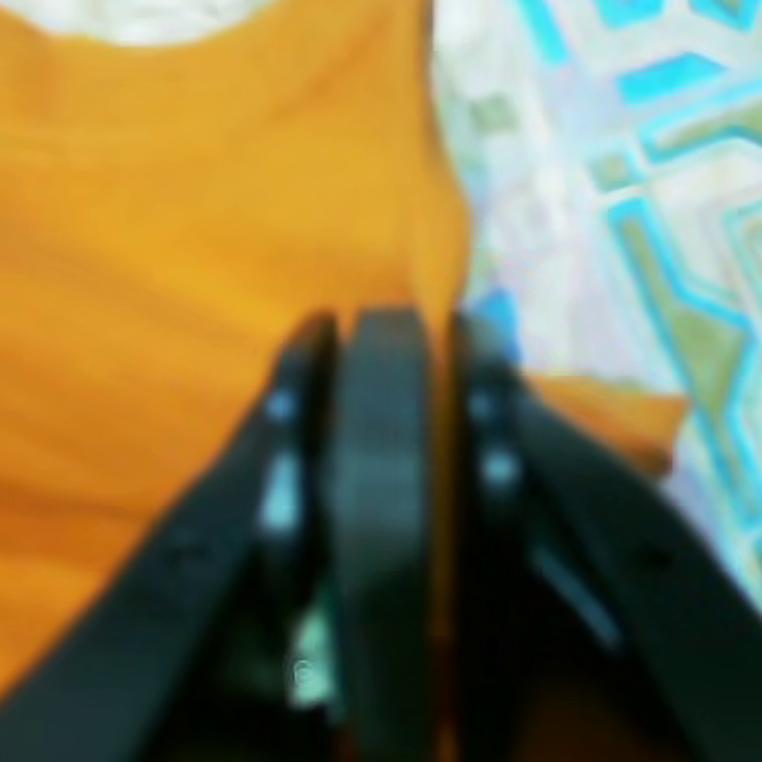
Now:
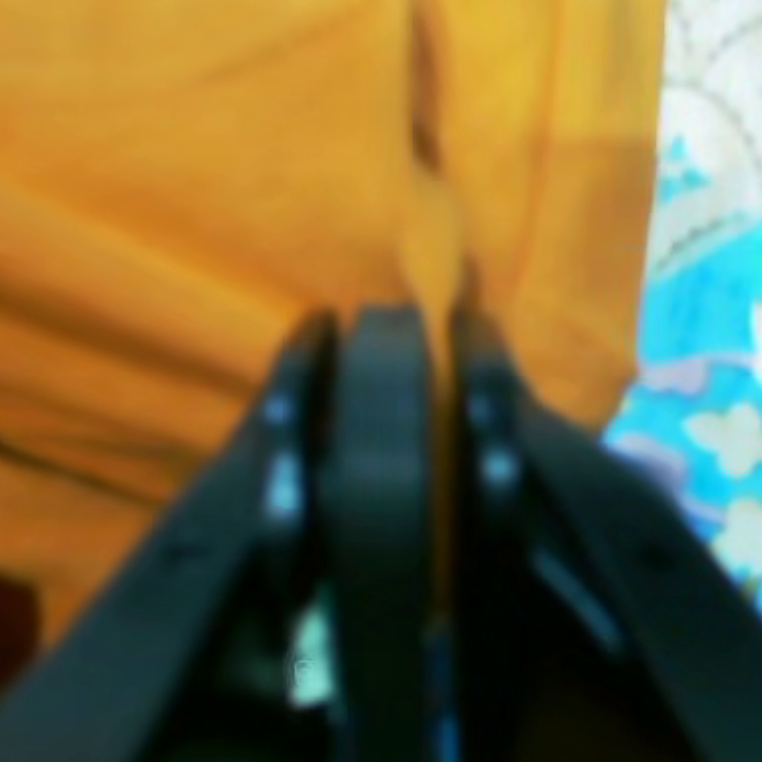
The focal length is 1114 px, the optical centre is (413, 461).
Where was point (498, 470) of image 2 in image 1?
on the gripper
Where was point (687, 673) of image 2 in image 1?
on the gripper
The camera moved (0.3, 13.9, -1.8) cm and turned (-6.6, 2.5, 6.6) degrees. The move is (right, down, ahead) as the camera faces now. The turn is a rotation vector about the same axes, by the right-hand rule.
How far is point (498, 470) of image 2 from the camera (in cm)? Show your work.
Same point in image 1: it moves with the camera, so can't triangulate
Depth by eye ≈ 9.6 cm
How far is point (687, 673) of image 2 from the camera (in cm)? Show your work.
Same point in image 1: it moves with the camera, so can't triangulate
Depth by eye ≈ 7.1 cm
